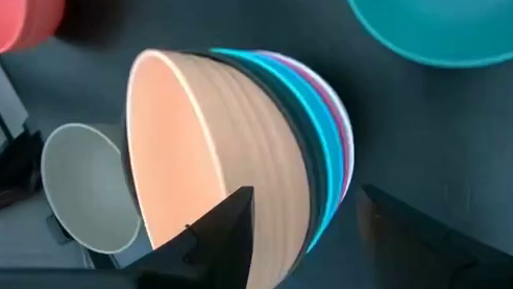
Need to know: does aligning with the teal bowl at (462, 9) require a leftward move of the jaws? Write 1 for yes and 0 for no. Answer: 0
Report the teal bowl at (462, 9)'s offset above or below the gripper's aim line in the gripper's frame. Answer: 6.0 centimeters up
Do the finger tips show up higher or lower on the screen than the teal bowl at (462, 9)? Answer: lower
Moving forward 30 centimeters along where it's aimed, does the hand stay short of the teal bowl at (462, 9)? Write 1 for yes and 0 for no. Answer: 0
